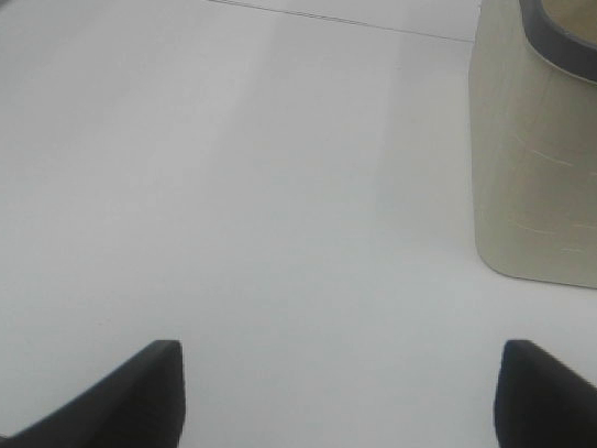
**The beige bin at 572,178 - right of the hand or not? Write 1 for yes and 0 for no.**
1

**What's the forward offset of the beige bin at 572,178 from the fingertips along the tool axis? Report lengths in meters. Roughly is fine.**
around 0.24 metres

